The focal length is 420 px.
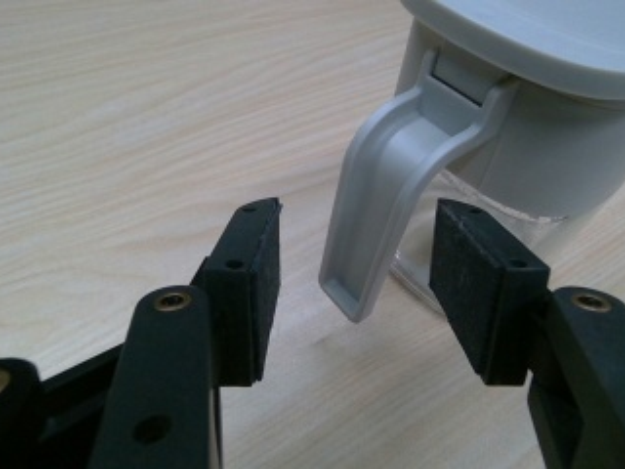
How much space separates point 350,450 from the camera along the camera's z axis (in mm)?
136

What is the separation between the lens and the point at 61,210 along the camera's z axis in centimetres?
19.3

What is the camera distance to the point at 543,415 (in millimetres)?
70

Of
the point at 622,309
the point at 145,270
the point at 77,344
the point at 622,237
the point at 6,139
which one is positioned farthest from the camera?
the point at 6,139

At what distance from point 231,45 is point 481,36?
239 mm

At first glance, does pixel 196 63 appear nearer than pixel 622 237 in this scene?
No

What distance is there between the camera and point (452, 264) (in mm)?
98

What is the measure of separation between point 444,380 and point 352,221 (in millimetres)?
72

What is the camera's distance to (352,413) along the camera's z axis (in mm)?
144

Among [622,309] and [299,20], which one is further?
[299,20]

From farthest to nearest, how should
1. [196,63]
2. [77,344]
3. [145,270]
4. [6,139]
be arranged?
[196,63] > [6,139] > [145,270] > [77,344]

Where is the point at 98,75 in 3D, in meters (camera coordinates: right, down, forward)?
(-0.130, -0.098, 0.262)

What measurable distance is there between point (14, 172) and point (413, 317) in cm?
19.7

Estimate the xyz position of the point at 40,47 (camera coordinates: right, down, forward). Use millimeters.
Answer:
(-176, -121, 278)

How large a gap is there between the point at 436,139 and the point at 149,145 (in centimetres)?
16.5

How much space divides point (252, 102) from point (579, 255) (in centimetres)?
19.2

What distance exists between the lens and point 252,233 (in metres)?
0.092

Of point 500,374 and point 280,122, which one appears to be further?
point 280,122

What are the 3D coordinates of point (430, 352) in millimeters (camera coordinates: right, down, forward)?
(45, 45, 158)

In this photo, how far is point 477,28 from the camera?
92 millimetres

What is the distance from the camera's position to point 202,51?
0.287m

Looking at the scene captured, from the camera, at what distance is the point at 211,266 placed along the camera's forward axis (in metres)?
0.080

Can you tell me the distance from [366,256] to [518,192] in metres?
0.048
